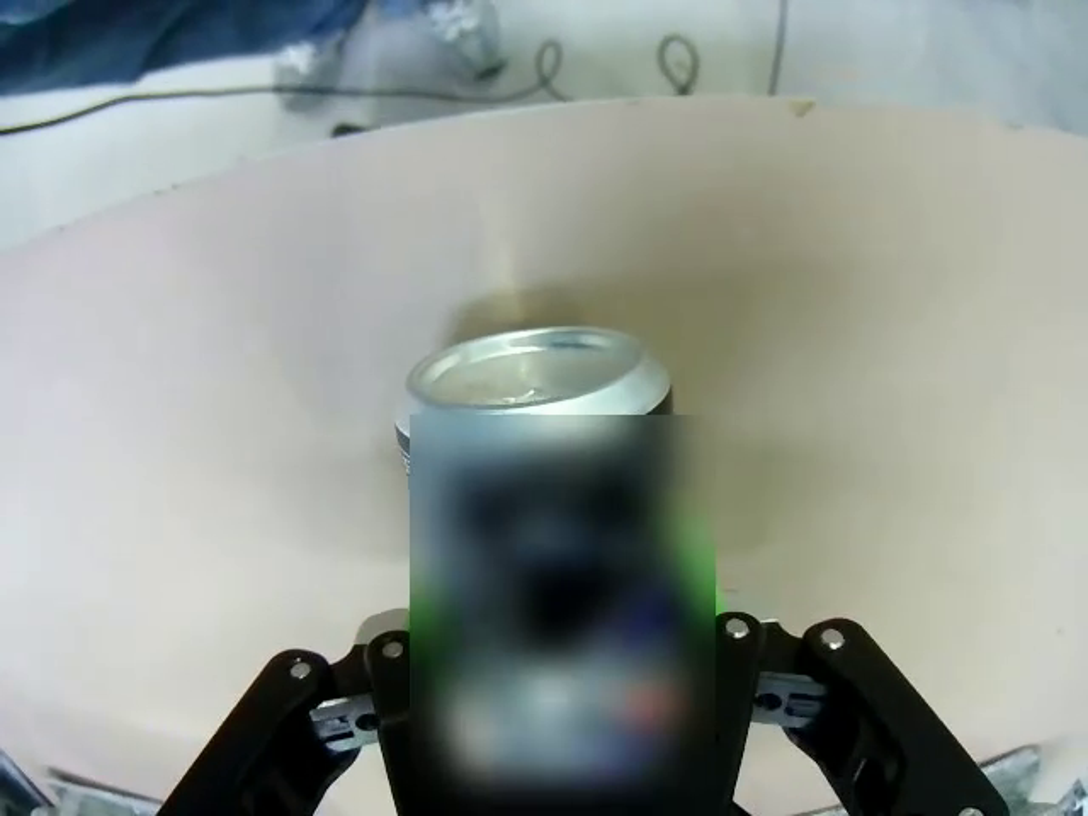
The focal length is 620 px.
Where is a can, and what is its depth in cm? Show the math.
Pixel: (536, 374)
Opposite edges: (411, 403), (653, 359)
Apparent span = sqrt((653 - 411)^2 + (403 - 359)^2) = 246 px
Real span ≈ 4.4 cm
Depth = focal length * real span / apparent span = 620 * 4.4 / 246 = 11.1 cm
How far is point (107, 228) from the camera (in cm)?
12.7
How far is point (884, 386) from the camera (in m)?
0.138
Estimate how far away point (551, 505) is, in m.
0.096
